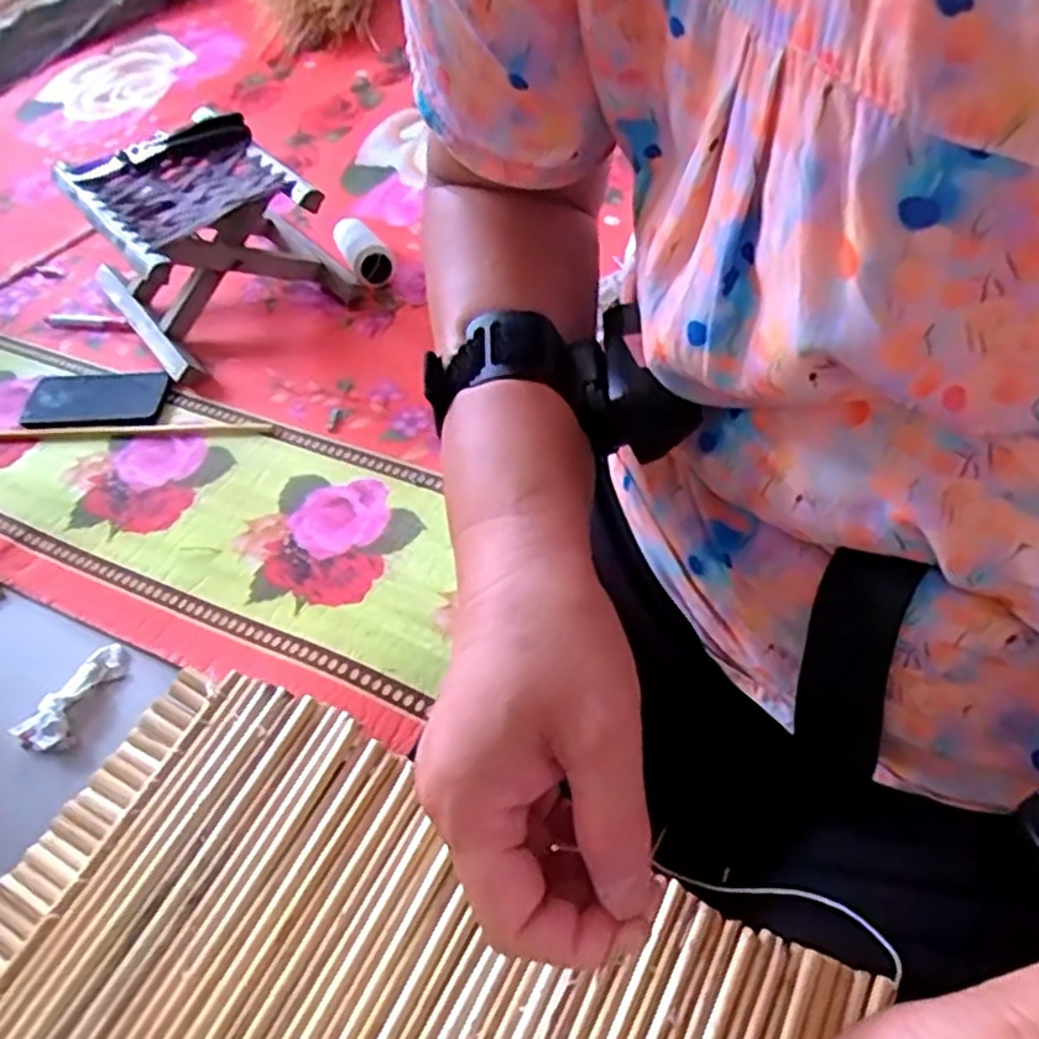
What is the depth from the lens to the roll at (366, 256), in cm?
104.6
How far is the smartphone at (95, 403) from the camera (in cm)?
94.2
